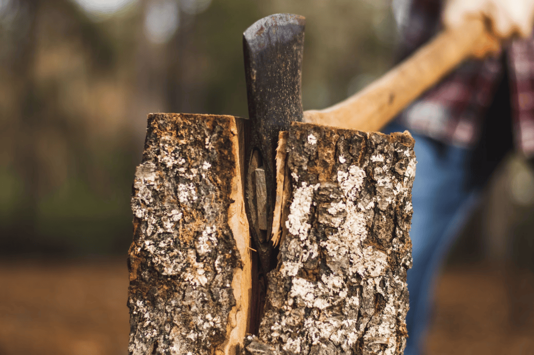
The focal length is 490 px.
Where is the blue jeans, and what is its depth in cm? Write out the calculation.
Pixel: (433, 223)
Edges: (414, 354), (445, 146)
Size in the image = √((445 - 414)² + (354 - 146)²) = 210 px
Physical size ≈ 28.9 cm
Distance from the camera = focal length · physical size / size in the image = 490 · 28.9 / 210 = 67.4 cm
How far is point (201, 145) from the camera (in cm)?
37.5
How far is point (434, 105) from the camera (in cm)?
68.5
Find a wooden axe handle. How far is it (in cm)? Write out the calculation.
Pixel: (408, 79)
Edges: (310, 122), (486, 31)
Size in the image = √((486 - 310)² + (122 - 31)²) = 198 px
Physical size ≈ 20.4 cm
Distance from the camera = focal length · physical size / size in the image = 490 · 20.4 / 198 = 50.5 cm
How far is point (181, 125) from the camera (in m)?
0.373
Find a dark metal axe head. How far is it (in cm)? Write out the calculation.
Pixel: (268, 114)
Edges: (262, 268), (277, 14)
Size in the image = √((277 - 262)² + (268 - 14)²) = 254 px
Physical size ≈ 19.7 cm
Distance from the camera = focal length · physical size / size in the image = 490 · 19.7 / 254 = 38.0 cm
